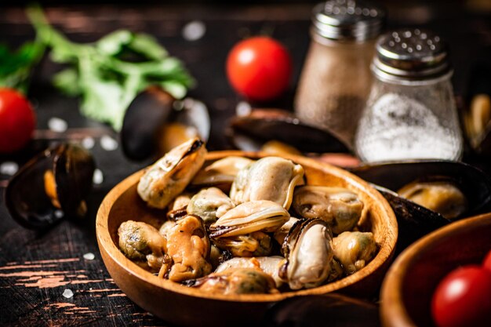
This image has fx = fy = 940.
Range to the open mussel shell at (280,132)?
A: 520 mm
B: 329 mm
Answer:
A
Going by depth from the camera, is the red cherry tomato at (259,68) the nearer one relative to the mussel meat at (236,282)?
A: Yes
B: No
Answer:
B
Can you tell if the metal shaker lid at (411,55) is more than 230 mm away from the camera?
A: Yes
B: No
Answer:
A
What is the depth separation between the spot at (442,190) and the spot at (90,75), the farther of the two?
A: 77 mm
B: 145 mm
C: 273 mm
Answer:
B
